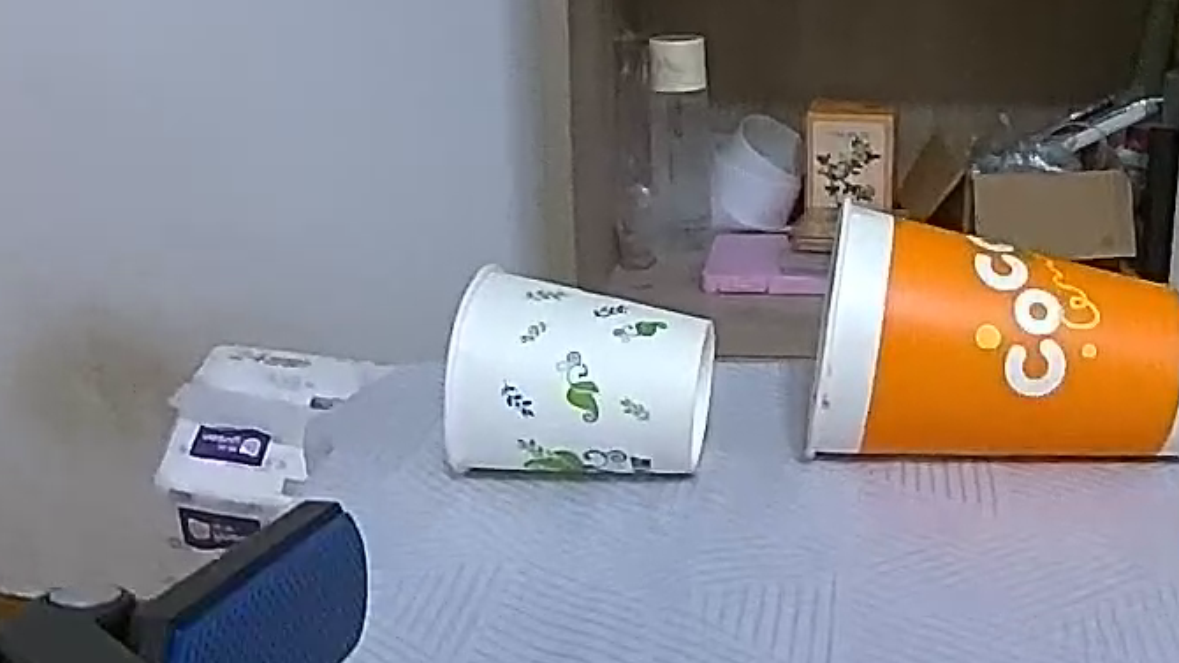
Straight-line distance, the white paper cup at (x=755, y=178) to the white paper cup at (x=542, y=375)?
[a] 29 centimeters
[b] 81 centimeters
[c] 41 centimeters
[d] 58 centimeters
d
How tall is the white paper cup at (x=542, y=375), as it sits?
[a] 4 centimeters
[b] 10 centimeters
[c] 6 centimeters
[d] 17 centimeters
c
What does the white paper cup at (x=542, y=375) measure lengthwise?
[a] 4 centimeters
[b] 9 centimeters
b
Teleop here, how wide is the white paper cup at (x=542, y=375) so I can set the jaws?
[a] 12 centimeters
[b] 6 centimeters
b
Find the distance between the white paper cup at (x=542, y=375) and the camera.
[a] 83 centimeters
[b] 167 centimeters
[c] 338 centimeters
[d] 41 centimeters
d
